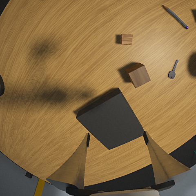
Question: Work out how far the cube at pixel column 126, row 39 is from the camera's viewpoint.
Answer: The picture puts the cube at pixel column 126, row 39 at a depth of 181 mm.

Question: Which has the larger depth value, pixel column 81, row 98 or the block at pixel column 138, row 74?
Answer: As for pixel column 81, row 98 and the block at pixel column 138, row 74, the farther away is pixel column 81, row 98.

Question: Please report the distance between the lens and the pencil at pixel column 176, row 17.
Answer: Seen from the camera, the pencil at pixel column 176, row 17 lies at a depth of 148 mm.

